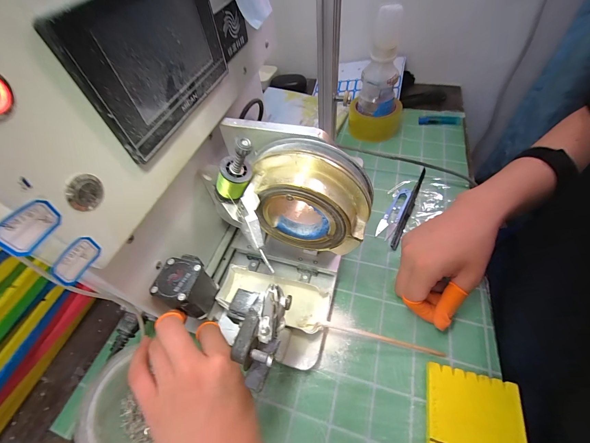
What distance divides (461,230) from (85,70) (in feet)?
1.113

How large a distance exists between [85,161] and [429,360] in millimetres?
360

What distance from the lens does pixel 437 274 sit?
11.21 inches

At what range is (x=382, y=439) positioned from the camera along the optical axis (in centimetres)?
26.0

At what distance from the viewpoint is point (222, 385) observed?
0.705ft

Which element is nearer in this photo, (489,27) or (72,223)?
(72,223)

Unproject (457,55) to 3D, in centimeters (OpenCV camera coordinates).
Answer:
(35.8, -36.7, 58.5)

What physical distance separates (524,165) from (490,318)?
18.8 centimetres

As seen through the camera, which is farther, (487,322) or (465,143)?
(465,143)

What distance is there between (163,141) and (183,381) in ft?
0.620

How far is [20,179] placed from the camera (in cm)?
12.7

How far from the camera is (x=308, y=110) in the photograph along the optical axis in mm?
579

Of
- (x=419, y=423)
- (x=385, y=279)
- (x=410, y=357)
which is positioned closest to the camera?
(x=419, y=423)

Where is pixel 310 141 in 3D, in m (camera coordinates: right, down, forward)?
(0.013, -0.065, 0.216)

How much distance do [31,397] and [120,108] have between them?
370 millimetres

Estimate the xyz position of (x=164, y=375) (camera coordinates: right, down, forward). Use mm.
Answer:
(-107, 126, 217)

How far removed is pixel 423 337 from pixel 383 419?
0.322ft

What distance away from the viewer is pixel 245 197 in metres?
0.224

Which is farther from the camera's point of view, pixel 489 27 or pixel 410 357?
pixel 489 27

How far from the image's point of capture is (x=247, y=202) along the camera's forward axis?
0.223 m

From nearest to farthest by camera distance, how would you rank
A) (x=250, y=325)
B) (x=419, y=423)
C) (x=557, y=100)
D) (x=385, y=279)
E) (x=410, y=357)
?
1. (x=250, y=325)
2. (x=419, y=423)
3. (x=410, y=357)
4. (x=385, y=279)
5. (x=557, y=100)

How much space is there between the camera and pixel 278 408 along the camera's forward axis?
28.2 centimetres

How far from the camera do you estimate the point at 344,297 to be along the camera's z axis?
34.9 centimetres
